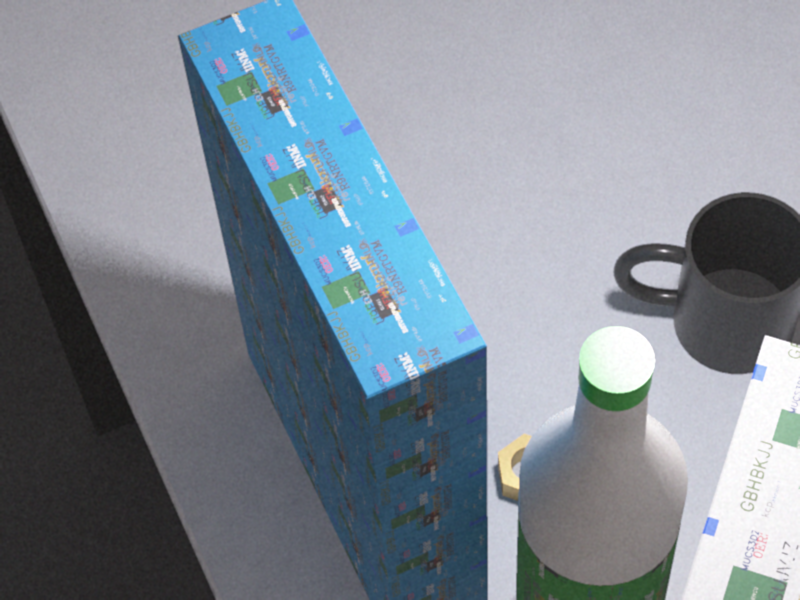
Which of pixel (590, 139) and pixel (450, 509) is the camera farther from? -> pixel (590, 139)
How much distance separates the camera from the mug near (737, 263)? -> around 46.5 in
What's the camera depth reading for pixel (171, 26)? -> around 50.9 in
Not the pixel distance, the real one: how far is the bottle near (601, 485) from the mug near (737, 263)? -> around 13.0 in
In terms of distance from the camera, does pixel (64, 307) exceed the bottle near (601, 485)? (yes/no) -> yes
depth of pixel (747, 305) -> around 42.9 in
Guess how far pixel (113, 177) is from the lens. -> around 48.8 in
